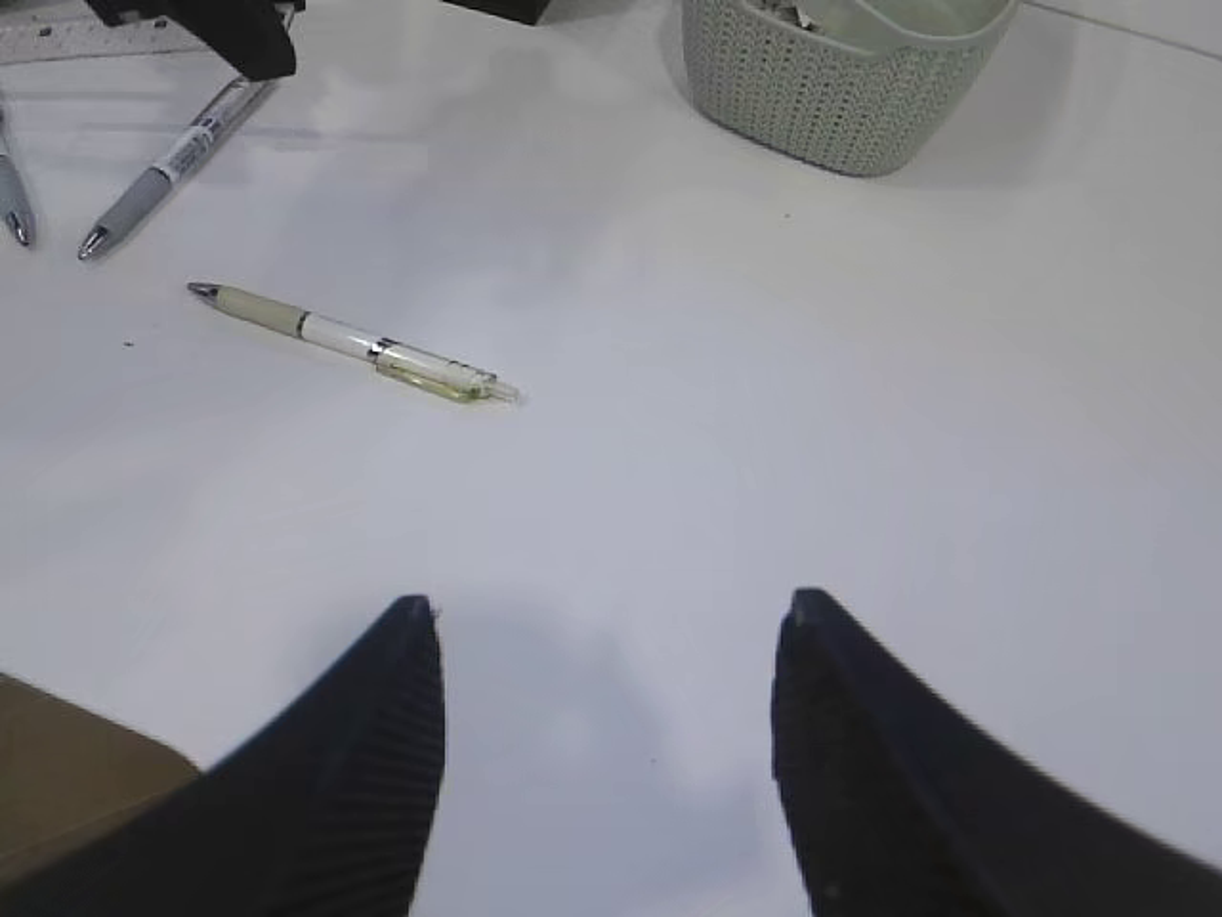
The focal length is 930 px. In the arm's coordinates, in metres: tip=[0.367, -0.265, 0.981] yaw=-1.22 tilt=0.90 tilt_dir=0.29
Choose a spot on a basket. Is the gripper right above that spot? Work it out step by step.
Basket: pixel (850, 90)
Where the gripper would land: (546, 790)
Error right in the picture: about 0.135 m
Error up in the picture: about 0.296 m
Picture right, in the arm's axes = (cos(yaw), sin(yaw)) = (cos(-1.22), sin(-1.22)) = (0.344, -0.939)
Picture up, in the arm's axes = (-sin(yaw), cos(yaw)) = (0.939, 0.344)
Move = error right * picture right + error up * picture up = 0.135 * (0.344, -0.939) + 0.296 * (0.939, 0.344) = (0.324, -0.025) m
Goal = tip + move = (0.367, -0.265) + (0.324, -0.025) = (0.691, -0.290) m
Distance to move = sqrt(0.324^2 + (-0.025)^2) = 0.325 m
Lined up (within 0.02 m)? 0.325 >= 0.02, so no
